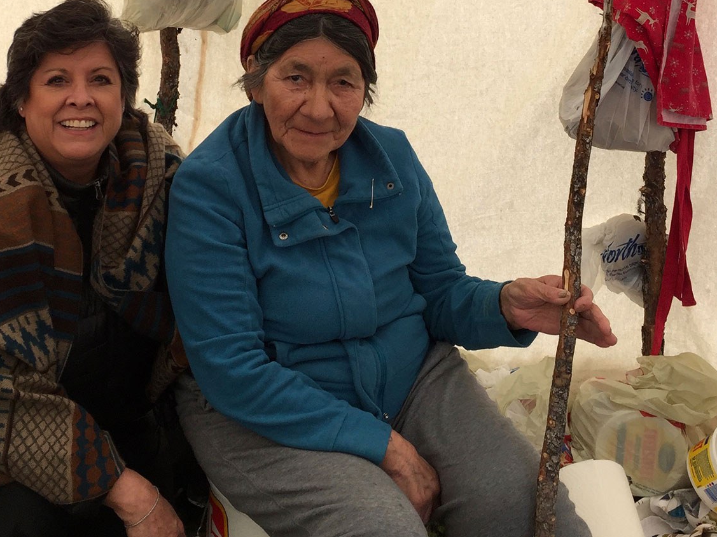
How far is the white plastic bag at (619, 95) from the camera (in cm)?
226.6
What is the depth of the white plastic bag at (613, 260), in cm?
257.8
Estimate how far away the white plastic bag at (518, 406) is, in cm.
265.6
